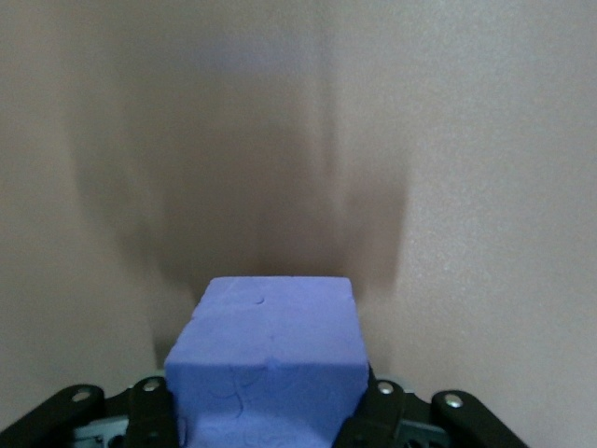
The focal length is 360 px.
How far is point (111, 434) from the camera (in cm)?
10.3
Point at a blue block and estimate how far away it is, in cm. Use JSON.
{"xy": [268, 364], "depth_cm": 10.4}
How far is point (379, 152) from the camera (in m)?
0.144
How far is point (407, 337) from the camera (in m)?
0.167
